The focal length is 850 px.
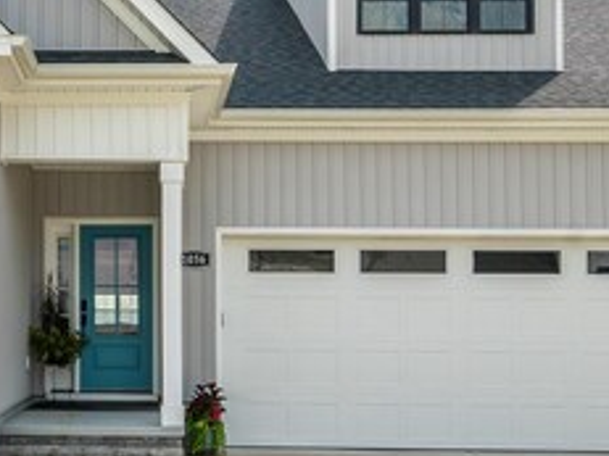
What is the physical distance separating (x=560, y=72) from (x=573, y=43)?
0.95 metres

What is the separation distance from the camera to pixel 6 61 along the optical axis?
7.18 m

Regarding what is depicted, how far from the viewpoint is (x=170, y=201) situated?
876 cm

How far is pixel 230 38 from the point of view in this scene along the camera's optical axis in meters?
11.5

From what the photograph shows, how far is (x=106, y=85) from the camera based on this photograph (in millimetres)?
8426

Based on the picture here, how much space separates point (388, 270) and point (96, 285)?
359 centimetres

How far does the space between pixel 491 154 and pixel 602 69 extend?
2134 mm

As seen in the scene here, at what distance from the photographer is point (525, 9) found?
38.4 ft

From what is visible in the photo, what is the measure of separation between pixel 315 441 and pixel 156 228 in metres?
3.19

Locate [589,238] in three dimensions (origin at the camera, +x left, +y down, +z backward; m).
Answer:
(-3.19, 0.12, -10.70)

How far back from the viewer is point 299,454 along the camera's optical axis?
965 centimetres

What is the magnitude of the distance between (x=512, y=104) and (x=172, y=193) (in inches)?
168

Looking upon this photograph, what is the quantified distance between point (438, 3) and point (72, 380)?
6762 millimetres

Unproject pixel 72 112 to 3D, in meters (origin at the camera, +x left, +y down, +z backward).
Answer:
(2.38, -1.19, -8.44)

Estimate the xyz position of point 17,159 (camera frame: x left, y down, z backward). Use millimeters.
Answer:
(2901, -693, -8221)

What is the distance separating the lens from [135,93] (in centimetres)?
857

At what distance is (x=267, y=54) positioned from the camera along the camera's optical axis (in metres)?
11.1

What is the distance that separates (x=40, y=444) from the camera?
8.07m
